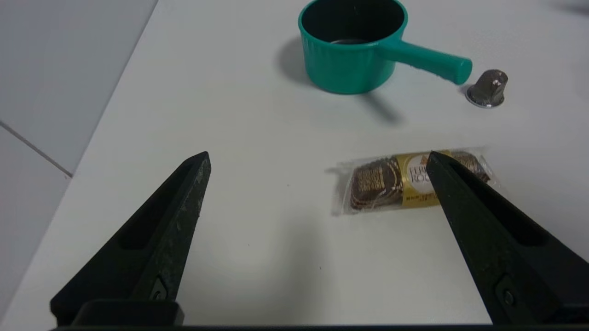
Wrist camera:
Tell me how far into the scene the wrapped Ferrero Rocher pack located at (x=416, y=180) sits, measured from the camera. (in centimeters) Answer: 22.7 cm
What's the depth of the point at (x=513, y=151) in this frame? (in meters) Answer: 0.268 m
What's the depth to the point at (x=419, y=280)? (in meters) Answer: 0.215 m
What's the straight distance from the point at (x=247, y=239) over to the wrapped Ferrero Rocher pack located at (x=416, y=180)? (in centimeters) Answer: 14.3 cm
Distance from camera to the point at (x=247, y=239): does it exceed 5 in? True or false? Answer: true
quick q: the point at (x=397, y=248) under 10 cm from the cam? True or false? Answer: false
